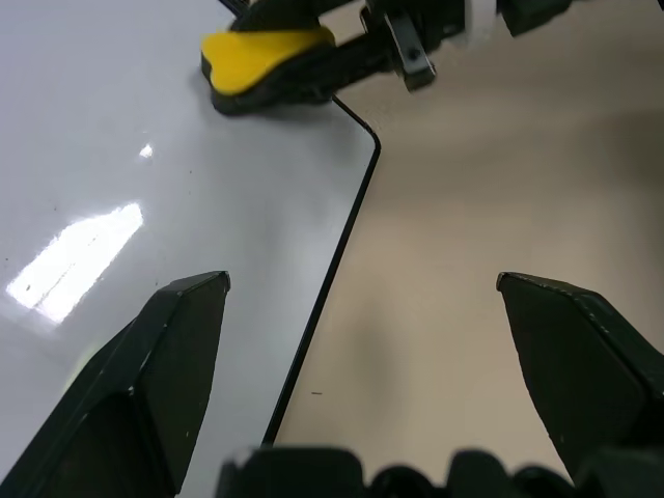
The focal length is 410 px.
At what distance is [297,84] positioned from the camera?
0.178m

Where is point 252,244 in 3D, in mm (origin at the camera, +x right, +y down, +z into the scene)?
(-35, -3, 184)

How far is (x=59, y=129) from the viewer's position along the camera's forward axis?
6.02 inches

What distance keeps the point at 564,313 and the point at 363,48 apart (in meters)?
0.142

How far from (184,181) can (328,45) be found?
0.087 m

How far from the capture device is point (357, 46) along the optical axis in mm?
175

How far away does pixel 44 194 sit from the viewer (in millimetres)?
142

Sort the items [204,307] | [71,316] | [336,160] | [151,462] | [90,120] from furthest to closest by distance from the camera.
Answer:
1. [336,160]
2. [90,120]
3. [71,316]
4. [204,307]
5. [151,462]

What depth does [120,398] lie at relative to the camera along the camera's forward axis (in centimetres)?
5.8

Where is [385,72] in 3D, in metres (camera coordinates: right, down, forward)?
(0.025, -0.082, 0.186)

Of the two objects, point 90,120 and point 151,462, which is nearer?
point 151,462

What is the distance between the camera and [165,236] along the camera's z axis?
16.2cm

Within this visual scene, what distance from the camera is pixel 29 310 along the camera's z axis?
129mm

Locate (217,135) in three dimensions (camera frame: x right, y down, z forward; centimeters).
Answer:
(-5.5, -5.6, 19.5)

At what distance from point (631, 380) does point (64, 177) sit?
0.569 ft

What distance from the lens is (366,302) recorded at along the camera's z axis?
20.0 centimetres

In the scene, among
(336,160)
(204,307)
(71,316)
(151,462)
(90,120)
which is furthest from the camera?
(336,160)

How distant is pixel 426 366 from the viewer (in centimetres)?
18.0

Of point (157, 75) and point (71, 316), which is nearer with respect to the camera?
point (71, 316)

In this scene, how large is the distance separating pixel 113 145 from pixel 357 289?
125 millimetres

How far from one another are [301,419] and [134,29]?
192mm

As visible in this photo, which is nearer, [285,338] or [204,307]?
[204,307]

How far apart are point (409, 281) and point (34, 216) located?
15.9 centimetres
